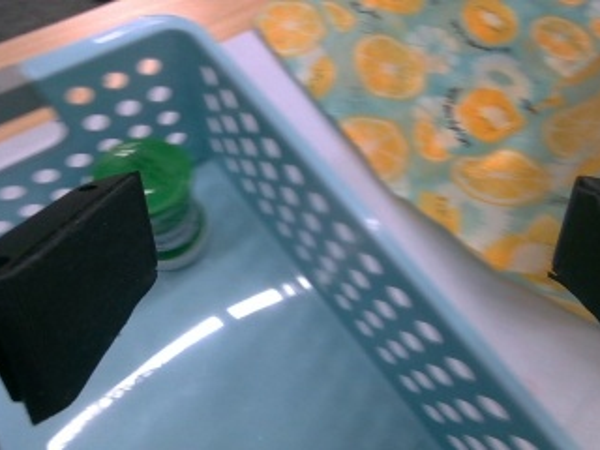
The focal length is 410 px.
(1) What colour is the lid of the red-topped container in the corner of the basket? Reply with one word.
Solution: Green.
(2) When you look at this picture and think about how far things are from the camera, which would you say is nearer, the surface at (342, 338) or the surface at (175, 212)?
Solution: the surface at (175, 212)
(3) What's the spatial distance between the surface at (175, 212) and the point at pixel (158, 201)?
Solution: 0.010 metres
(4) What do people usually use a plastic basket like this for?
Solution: It's normally used for storing, sorting or carrying small items.
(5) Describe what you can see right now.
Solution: I'm looking down into a blue plastic basket with holes in its sides, and a small green-topped container stands near one corner. Next to the basket is a fabric-like sheet printed with citrus fruit, on a pale surface. My dark gripper fingers show at the left and right edges.
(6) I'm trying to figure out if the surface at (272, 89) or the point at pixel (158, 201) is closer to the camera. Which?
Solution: the point at pixel (158, 201)
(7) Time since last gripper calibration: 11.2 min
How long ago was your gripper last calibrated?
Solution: My gripper was last calibrated 11.2 minutes ago.
